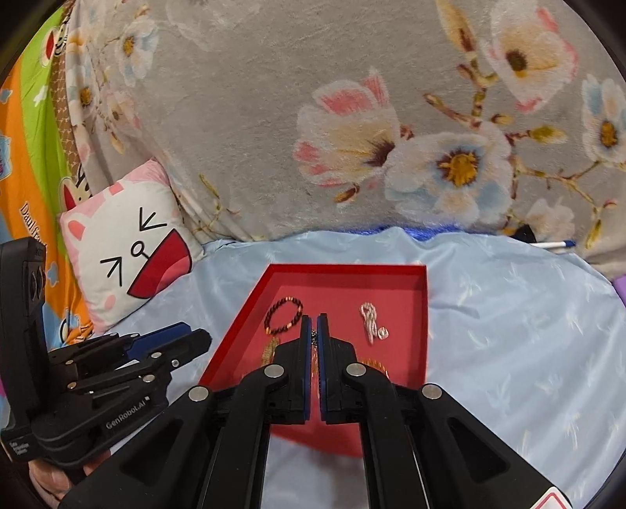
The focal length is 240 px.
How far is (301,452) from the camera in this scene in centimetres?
19.8

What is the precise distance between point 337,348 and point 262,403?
40 millimetres

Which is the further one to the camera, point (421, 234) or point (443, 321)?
point (421, 234)

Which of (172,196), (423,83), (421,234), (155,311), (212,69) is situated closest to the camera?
(423,83)

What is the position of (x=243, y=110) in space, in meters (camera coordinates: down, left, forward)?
(-0.248, 0.115, 0.323)

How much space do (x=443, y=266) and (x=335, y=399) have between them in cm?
31.5

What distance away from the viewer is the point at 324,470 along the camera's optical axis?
0.584 ft

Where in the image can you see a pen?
(551, 245)

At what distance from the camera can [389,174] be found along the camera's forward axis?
1.157ft

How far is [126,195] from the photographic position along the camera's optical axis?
44.2 centimetres

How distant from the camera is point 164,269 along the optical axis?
0.480 metres

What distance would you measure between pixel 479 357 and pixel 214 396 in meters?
0.289

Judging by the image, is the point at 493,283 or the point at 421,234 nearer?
the point at 493,283

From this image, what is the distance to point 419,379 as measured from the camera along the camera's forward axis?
22.3 centimetres

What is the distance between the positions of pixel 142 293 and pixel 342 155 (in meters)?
0.509

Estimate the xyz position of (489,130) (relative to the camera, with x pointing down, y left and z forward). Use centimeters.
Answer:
(-18.3, -24.0, 23.0)

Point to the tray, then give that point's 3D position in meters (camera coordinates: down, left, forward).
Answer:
(242,313), at (0.071, 0.101, 0.324)

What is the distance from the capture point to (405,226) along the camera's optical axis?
1.380 ft

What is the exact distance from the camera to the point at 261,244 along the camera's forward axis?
1.721 ft
